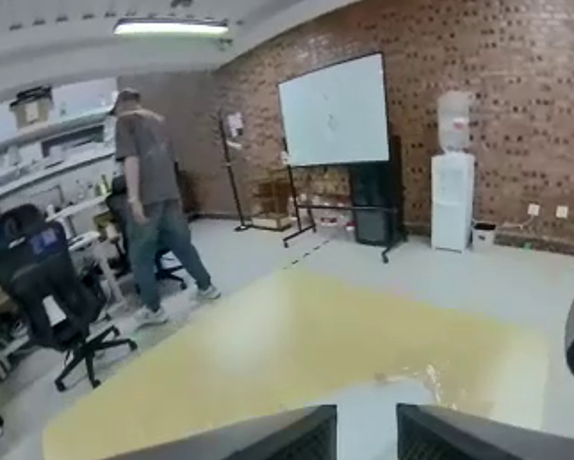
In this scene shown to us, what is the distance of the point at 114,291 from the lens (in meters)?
2.435

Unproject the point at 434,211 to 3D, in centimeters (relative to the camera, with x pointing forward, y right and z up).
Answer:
(208.8, 123.7, 19.6)

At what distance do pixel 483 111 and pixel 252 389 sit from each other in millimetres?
2514

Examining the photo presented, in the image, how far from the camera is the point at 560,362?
0.738 metres

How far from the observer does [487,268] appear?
65.81 inches

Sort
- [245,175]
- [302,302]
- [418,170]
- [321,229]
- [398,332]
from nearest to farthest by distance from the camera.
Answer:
1. [398,332]
2. [302,302]
3. [418,170]
4. [321,229]
5. [245,175]

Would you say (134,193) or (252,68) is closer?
(134,193)

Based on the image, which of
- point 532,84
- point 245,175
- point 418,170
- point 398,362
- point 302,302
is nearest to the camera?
point 398,362

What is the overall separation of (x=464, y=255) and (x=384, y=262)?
707 millimetres

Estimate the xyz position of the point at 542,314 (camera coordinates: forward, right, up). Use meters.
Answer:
(1.059, 1.472, -0.456)

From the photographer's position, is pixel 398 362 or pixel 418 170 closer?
pixel 398 362

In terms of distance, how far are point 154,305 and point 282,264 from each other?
1.155 metres

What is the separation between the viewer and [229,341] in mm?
454

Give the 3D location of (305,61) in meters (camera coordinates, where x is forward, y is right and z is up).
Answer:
(2.929, 0.127, 1.916)

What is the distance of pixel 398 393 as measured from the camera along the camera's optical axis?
245 millimetres

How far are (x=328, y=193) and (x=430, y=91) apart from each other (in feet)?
4.523

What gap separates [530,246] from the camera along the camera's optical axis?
1.755 meters

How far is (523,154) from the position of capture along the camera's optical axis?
1651mm

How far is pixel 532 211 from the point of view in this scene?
1698 millimetres

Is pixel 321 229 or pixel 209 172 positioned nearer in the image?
pixel 321 229

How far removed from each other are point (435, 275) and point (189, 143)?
4.905m

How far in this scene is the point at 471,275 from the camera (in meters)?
1.638

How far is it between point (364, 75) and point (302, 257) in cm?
170.5
